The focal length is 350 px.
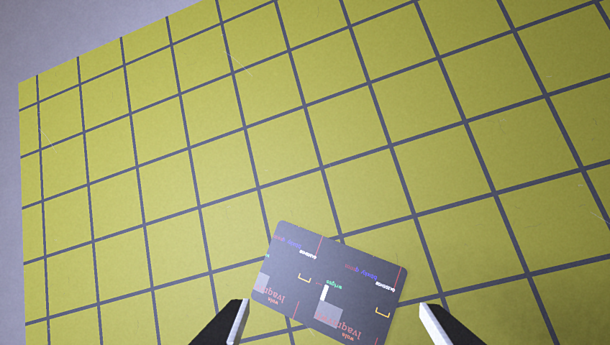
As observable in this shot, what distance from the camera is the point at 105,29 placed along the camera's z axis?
3.834 ft

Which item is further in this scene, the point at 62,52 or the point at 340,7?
the point at 62,52

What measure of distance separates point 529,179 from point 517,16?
104 millimetres

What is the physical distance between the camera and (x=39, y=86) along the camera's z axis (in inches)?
12.42

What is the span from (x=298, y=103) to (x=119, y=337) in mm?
206

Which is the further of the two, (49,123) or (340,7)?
(49,123)

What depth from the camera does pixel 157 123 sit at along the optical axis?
0.894 ft

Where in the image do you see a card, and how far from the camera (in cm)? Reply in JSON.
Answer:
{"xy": [329, 286], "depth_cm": 21.3}

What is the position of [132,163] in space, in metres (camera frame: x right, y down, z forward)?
(-0.134, -0.007, 0.271)

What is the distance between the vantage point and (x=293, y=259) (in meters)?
0.222

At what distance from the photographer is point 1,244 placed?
1.096 m

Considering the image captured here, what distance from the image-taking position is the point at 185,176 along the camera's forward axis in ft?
0.841

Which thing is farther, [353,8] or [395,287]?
[353,8]

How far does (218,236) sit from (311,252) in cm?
6.7

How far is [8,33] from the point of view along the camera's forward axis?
129.7 centimetres

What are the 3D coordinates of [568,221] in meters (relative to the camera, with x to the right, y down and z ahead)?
(0.142, 0.026, 0.188)

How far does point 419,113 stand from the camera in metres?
0.221

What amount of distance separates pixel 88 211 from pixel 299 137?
6.99 inches
